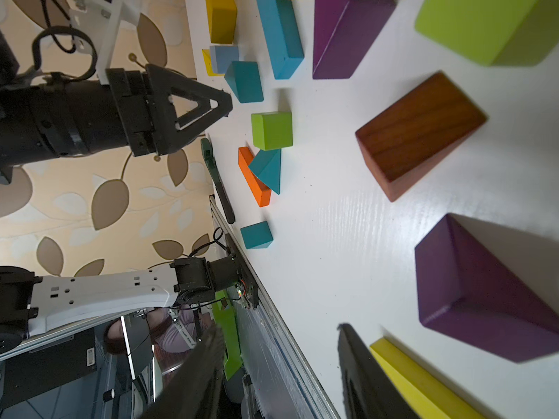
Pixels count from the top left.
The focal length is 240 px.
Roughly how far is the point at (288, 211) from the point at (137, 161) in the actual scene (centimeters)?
59.9
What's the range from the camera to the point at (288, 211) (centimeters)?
25.6
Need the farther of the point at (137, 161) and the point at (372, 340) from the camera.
point at (137, 161)
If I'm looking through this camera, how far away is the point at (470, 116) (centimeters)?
9.1
